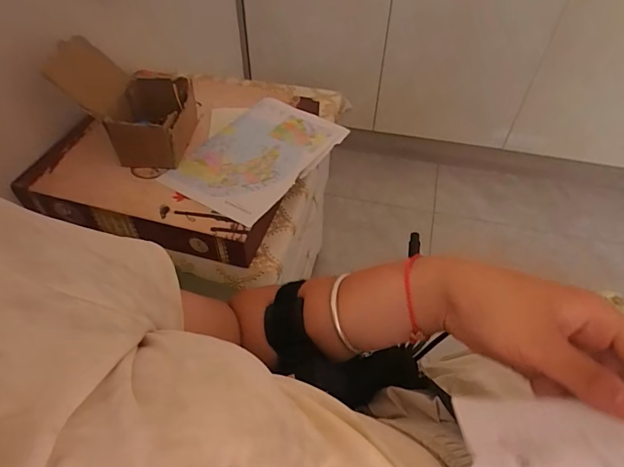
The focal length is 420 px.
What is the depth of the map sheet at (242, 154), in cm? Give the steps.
Opposite edges: (158, 180), (347, 129)
True size ≈ 27.8 cm
Size in pixels = sqrt((347 - 158)^2 + (180 - 129)^2) = 196 px
Distance from the camera = focal length * true size / size in pixels = 420 * 27.8 / 196 = 59.6 cm
